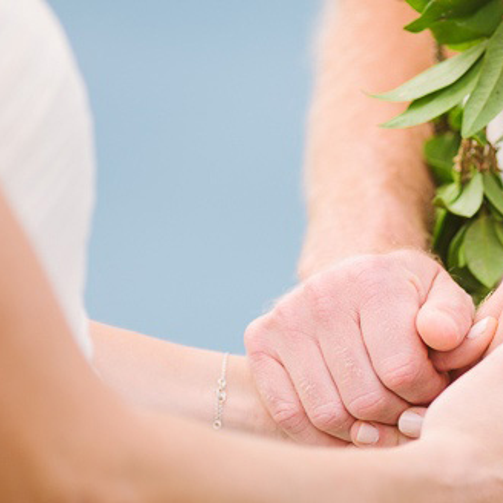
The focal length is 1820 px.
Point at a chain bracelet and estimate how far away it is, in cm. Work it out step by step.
Location: (221, 394)
Opposite edges: (216, 430), (226, 353)
Span in the image = √((226 - 216)² + (430 - 353)²) = 78 px
Physical span ≈ 4.2 cm
Distance = focal length × physical span / span in the image = 1820 × 4.2 / 78 = 98.0 cm
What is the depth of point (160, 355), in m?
0.99
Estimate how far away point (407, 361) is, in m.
0.93
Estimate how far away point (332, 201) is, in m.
1.08
